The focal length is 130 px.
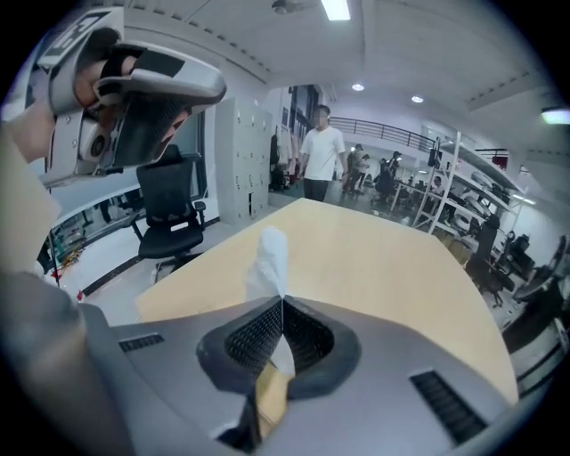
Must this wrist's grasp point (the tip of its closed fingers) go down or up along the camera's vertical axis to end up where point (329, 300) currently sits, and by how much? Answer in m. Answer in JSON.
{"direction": "down", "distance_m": 0.101}

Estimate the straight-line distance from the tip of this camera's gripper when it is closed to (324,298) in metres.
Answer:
0.215

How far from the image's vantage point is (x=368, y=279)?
1.061 ft

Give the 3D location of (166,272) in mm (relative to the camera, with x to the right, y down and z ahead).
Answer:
(-1185, 427, 1062)

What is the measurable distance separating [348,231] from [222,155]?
72.68 inches

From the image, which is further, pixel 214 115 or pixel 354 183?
pixel 354 183

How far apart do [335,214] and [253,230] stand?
1.532ft

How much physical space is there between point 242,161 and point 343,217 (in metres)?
1.613

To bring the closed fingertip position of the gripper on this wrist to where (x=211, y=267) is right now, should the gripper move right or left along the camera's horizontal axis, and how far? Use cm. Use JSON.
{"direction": "left", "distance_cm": 18.2}

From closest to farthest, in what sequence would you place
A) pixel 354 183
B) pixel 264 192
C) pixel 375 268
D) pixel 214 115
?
pixel 375 268, pixel 214 115, pixel 264 192, pixel 354 183

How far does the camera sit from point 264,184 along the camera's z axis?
7.628ft

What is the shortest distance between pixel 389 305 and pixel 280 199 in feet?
9.171

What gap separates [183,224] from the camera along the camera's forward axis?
988mm

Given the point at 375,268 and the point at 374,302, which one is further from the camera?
the point at 375,268

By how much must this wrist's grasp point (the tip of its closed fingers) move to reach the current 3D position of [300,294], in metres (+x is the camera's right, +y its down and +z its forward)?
(0.043, 0.089, 0.174)

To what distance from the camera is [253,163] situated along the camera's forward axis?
6.217 ft

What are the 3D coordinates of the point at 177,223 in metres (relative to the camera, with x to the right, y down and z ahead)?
(-0.951, -0.066, 1.019)

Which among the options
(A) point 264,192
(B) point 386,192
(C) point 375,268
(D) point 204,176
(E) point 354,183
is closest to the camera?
(C) point 375,268

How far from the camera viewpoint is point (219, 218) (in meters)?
2.136

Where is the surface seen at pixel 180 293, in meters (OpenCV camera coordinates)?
(-0.230, 0.140, 0.238)

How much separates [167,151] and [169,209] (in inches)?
19.44

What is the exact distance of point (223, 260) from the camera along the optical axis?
34.6cm

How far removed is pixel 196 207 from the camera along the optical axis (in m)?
0.891

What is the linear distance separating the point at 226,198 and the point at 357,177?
355.6cm

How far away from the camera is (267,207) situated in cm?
272.0

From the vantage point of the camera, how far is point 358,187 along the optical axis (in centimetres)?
359.6

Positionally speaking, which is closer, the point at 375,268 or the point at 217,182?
the point at 375,268
